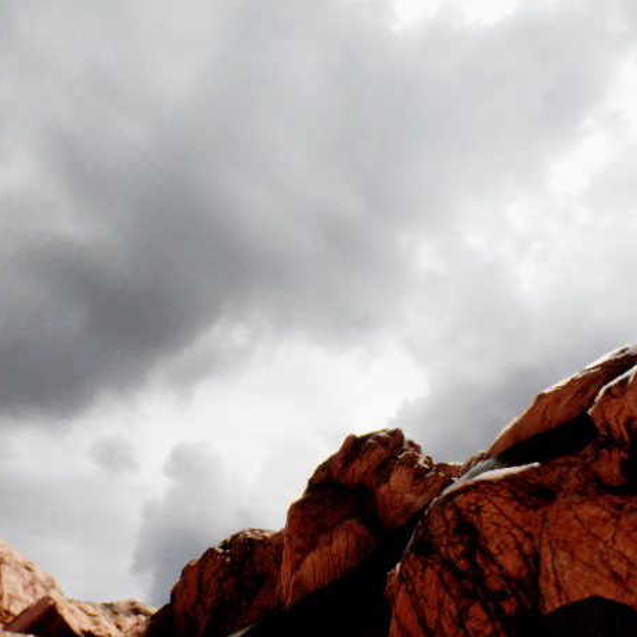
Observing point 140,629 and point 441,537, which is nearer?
point 441,537

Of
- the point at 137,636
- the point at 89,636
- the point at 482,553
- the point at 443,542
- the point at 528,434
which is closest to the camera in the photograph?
the point at 482,553

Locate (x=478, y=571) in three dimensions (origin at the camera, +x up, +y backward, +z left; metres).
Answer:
(-5.93, -10.32, -3.66)

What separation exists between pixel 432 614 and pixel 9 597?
222 feet

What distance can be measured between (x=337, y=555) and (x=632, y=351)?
17.7 m

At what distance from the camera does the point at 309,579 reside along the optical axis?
957 inches

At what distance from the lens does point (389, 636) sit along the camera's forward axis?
1260cm

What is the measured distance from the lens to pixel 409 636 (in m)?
11.7

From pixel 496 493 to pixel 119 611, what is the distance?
7665 cm

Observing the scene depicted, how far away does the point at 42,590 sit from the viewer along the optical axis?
57370 mm

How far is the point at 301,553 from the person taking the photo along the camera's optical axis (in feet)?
85.9

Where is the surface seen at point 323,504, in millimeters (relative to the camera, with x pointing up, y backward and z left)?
(-11946, -27434, -188)

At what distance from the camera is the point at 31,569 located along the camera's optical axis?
2268 inches

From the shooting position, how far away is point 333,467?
2904 cm

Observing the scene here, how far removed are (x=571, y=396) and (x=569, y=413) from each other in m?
0.56

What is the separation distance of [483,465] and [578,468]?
5.53m

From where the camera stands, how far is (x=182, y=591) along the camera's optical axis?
1671 inches

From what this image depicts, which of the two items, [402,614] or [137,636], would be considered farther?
[137,636]

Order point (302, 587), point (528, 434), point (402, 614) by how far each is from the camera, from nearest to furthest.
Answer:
point (402, 614)
point (528, 434)
point (302, 587)

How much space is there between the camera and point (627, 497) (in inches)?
364

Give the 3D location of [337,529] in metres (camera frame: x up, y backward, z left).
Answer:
(-12.33, -24.98, -0.97)

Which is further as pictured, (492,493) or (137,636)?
(137,636)

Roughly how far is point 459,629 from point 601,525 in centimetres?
374
